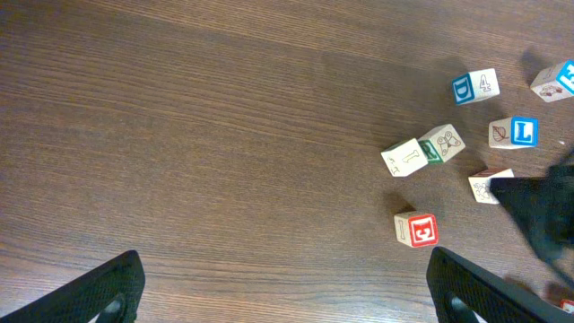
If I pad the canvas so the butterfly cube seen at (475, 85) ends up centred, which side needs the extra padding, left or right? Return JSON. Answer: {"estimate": "right"}
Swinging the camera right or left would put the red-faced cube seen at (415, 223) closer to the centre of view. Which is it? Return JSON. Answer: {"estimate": "right"}
